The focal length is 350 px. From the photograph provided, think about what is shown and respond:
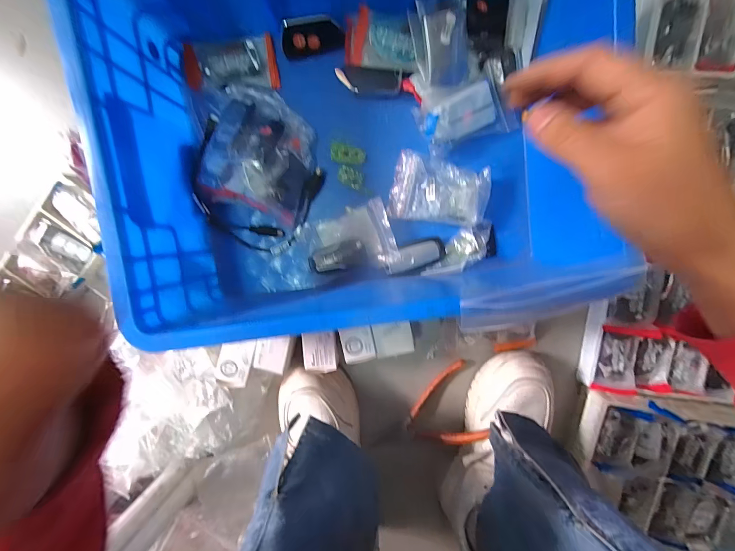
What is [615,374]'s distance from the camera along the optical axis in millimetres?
419

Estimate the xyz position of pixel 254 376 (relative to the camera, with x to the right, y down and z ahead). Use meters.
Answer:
(-0.152, 0.135, 0.464)

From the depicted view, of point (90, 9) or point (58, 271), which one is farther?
point (58, 271)

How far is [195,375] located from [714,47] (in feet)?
2.191

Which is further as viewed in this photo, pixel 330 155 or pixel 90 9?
pixel 330 155

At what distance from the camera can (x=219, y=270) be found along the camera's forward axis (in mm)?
427

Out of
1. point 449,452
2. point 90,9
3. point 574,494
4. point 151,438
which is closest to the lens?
point 574,494

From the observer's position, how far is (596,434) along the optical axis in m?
0.415

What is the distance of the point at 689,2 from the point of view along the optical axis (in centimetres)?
34.8

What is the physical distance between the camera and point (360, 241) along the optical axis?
418mm

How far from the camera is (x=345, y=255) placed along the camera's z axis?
1.382 feet

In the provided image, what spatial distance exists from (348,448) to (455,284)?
0.212 m

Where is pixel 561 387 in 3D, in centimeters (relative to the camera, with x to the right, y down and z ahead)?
(25.9, 14.9, 46.1)

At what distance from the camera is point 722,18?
0.350 m

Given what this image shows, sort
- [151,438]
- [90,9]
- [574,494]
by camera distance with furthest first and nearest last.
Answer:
[151,438] → [90,9] → [574,494]

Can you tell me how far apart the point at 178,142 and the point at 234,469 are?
39.4 centimetres

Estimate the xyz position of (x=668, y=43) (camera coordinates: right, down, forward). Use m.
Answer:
(0.309, -0.238, 0.354)

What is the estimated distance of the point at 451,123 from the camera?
383 mm

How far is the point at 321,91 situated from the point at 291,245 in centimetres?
18.2

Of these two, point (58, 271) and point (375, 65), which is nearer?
point (375, 65)

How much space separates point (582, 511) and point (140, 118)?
471 mm

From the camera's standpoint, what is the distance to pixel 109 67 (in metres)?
0.286
